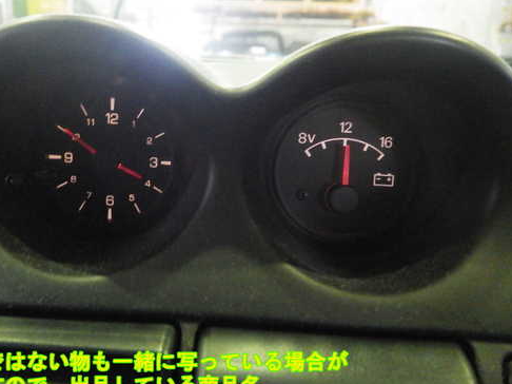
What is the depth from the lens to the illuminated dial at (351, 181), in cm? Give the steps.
Opposite edges: (273, 172), (412, 172)
Actual size parallel to the image plane ≈ 6.2 cm
Apparent size = 412 - 273 = 139 px
Focal length ≈ 460 px
Distance from the camera = focal length × actual size / apparent size = 460 × 6.2 / 139 = 20.5 cm
